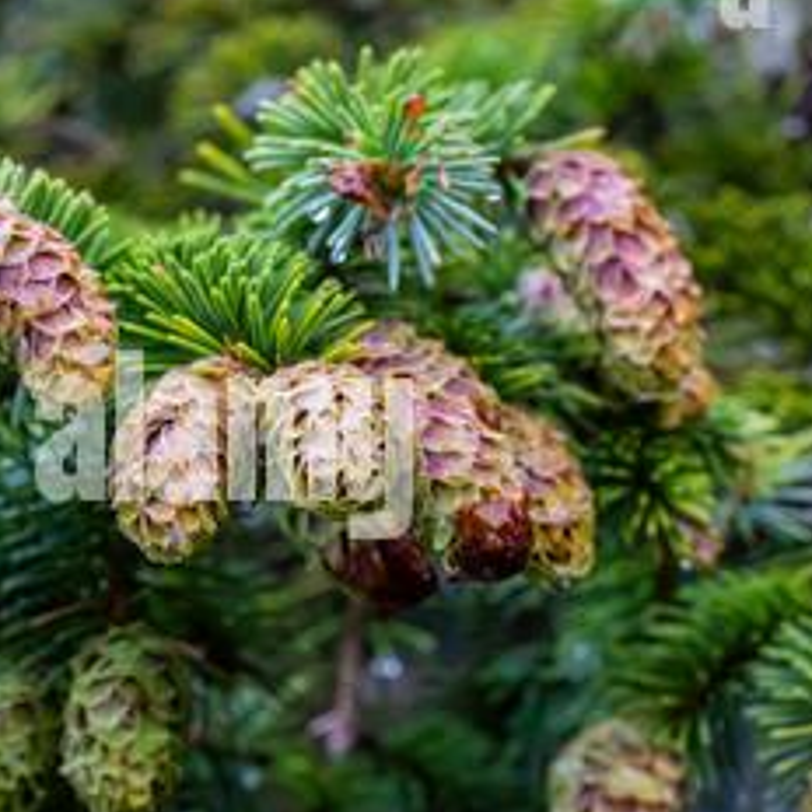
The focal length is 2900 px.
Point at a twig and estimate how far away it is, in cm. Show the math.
Position in the image: (344, 684)
Edge pixels: (334, 757), (358, 600)
Span in pixels = √((358 - 334)² + (757 - 600)²) = 159 px
Physical span ≈ 3.1 cm
Depth = focal length × physical span / span in pixels = 2900 × 3.1 / 159 = 56.5 cm
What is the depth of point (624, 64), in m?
0.63
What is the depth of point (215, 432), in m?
0.43
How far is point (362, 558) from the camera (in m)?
0.45
